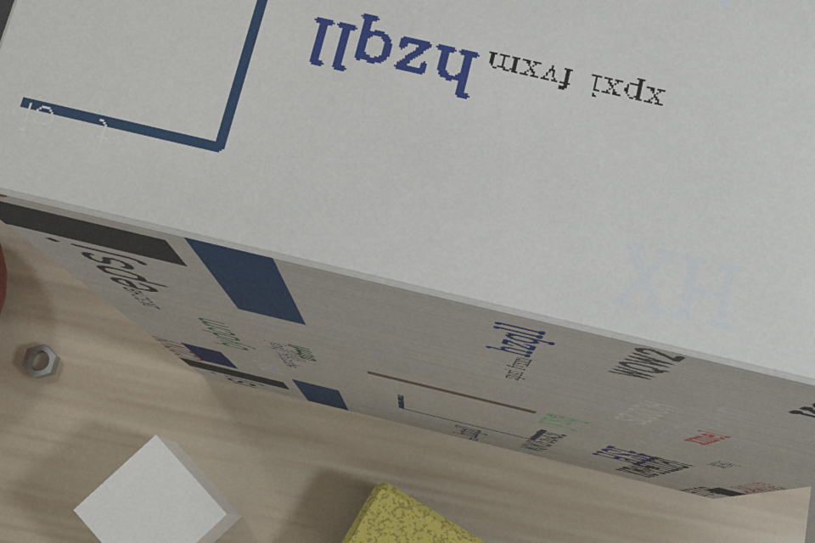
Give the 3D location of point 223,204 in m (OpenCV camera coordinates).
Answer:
(-0.027, -0.010, 0.168)

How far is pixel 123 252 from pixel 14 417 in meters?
0.200

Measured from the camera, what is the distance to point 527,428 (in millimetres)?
296

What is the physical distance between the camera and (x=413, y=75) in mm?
172

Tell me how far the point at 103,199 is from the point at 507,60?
63 mm

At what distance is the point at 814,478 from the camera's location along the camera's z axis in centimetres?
25.7

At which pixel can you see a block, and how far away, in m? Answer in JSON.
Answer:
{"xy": [158, 501], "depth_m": 0.332}

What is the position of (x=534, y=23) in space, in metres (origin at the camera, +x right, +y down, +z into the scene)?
(0.019, -0.037, 0.174)

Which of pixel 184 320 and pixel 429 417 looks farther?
pixel 429 417

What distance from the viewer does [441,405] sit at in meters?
0.295

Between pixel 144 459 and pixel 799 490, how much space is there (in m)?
0.201

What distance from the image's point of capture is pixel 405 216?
0.167 m

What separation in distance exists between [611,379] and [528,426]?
0.319 feet

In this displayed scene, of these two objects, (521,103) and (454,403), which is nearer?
(521,103)

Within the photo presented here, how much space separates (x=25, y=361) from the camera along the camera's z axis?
36.8cm

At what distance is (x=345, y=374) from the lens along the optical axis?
27.9 cm

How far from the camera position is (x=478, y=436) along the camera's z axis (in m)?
0.348
